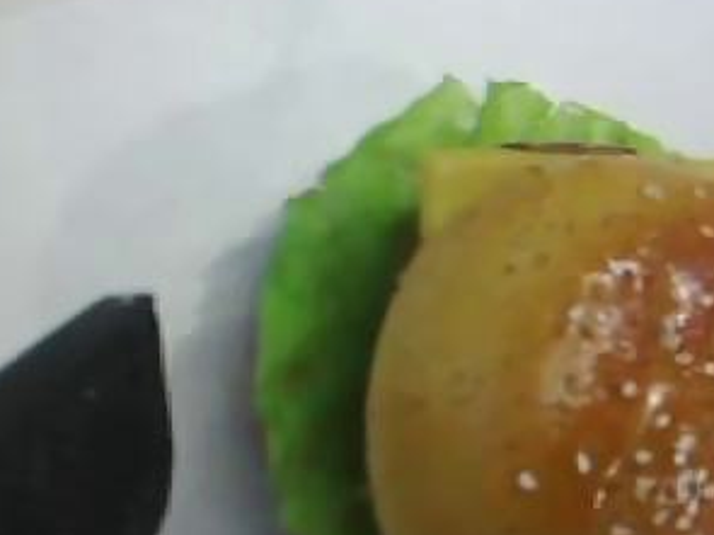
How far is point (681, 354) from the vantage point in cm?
17.1

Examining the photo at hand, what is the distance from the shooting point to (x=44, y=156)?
0.724ft

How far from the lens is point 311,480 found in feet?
0.67

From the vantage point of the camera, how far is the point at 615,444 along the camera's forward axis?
16.6 centimetres

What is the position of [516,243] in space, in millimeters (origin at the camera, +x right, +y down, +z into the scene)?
(24, -4, 178)

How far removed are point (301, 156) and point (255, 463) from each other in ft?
0.20

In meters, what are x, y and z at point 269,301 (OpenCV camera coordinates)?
(-0.015, 0.006, 0.208)

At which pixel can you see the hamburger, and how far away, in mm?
[599, 444], 166 mm

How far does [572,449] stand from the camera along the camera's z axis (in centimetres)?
16.6

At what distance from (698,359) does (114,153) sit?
114 mm

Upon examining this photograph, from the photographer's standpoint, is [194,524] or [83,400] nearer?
[83,400]

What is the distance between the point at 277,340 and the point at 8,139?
61 mm

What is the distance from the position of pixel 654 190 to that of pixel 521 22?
9.5 cm

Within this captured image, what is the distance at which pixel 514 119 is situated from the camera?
21.9cm

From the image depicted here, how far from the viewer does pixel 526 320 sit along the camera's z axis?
0.17 metres

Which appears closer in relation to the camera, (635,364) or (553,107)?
(635,364)

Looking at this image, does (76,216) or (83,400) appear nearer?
(83,400)

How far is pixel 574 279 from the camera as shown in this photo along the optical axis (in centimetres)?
17.2
